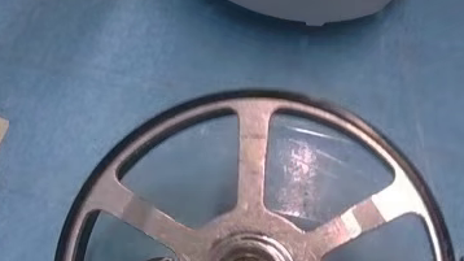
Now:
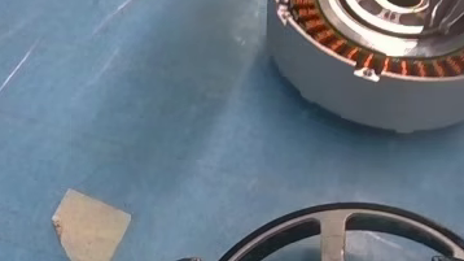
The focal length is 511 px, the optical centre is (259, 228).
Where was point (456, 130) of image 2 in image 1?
[372, 27]
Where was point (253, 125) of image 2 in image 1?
[150, 22]
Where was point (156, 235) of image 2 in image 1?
[38, 142]
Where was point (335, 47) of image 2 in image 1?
out of view
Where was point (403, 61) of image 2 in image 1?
out of view
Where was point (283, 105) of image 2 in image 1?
[183, 1]
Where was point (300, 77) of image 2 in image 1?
out of view
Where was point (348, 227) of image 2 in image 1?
moved
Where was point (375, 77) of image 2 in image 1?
out of view
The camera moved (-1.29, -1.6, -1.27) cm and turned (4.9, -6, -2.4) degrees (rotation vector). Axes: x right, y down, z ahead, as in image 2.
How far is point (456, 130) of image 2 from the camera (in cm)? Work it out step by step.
Same point in image 1: (372, 27)
Lens distortion: small
With the camera's turn undone = (372, 27) rotated by (-4.9, 6, 2.4) degrees = (433, 77)
Disparity in y = 77 − 130 = -53 px
Pixels from centre = 77 − 228 = -151 px
Depth = (focal length × move down − pixels from centre × move ahead) ÷ disparity = (511 × (-1.6) − (-151) × (-1.27)) ÷ (-53) = (-817.6 − 191.77) ÷ (-53) = -1009.37 ÷ (-53) = 19.0 cm
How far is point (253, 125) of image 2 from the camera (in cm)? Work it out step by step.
Same point in image 1: (150, 22)
Lens distortion: small
With the camera's turn undone = (150, 22) rotated by (-4.9, 6, 2.4) degrees = (215, 71)
Disparity in y = 71 − 125 = -54 px
Pixels from centre = 71 − 228 = -157 px
Depth = (focal length × move down − pixels from centre × move ahead) ÷ disparity = (511 × (-1.6) − (-157) × (-1.27)) ÷ (-54) = (-817.6 − 199.39) ÷ (-54) = -1016.99 ÷ (-54) = 18.8 cm
